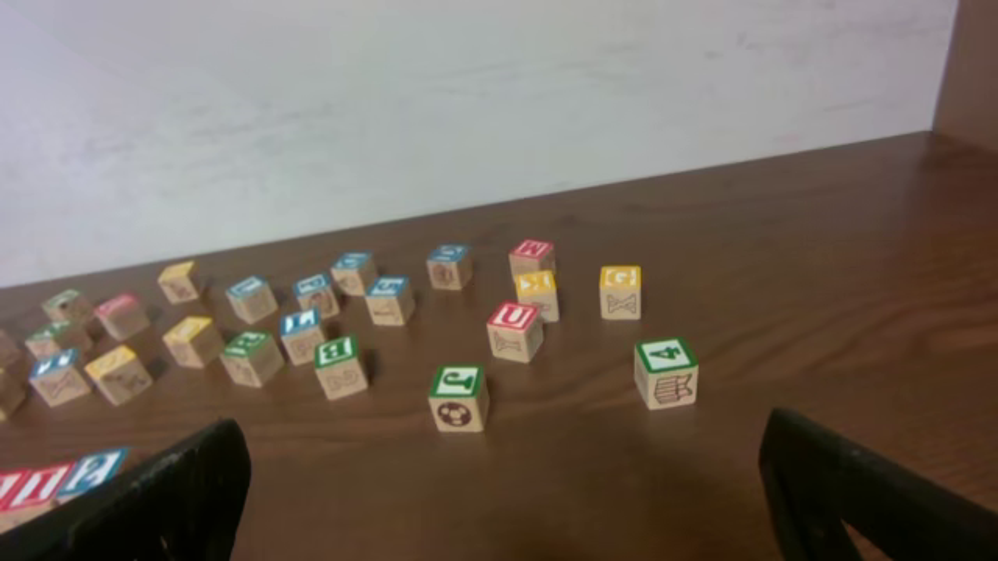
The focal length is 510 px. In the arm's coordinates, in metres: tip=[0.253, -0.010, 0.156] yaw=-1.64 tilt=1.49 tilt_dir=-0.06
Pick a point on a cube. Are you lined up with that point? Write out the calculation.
Cube: at (337, 352)
Where the gripper would land, going straight down: below the image
Offset right in the image ≈ -0.137 m
Offset up in the image ≈ 0.222 m
Image right, in the arm's axes = (cos(yaw), sin(yaw)) = (cos(-1.64), sin(-1.64)) = (-0.069, -0.998)
Image up, in the arm's axes = (-sin(yaw), cos(yaw)) = (0.998, -0.069)
Move = offset right × image right + offset up × image up = -0.137 × (-0.069, -0.998) + 0.222 × (0.998, -0.069) = (0.231, 0.121) m
Goal = tip + move = (0.253, -0.010) + (0.231, 0.121) = (0.484, 0.111) m
Distance to move = √(0.231² + 0.121²) = 0.261 m
Lined up (within 0.02 m)? 0.261 ≥ 0.02, so no
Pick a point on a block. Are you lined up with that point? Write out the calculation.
Block: at (666, 366)
Where the gripper would land, going straight down: below the image
Offset right in the image ≈ 0.080 m
Offset up in the image ≈ 0.172 m
Image right, in the arm's axes = (cos(yaw), sin(yaw)) = (cos(-1.64), sin(-1.64)) = (-0.069, -0.998)
Image up, in the arm's axes = (-sin(yaw), cos(yaw)) = (0.998, -0.069)
Move = offset right × image right + offset up × image up = 0.080 × (-0.069, -0.998) + 0.172 × (0.998, -0.069) = (0.166, -0.092) m
Goal = tip + move = (0.253, -0.010) + (0.166, -0.092) = (0.419, -0.102) m
Distance to move = √(0.166² + (-0.092)²) = 0.190 m
Lined up (within 0.02 m)? 0.190 ≥ 0.02, so no
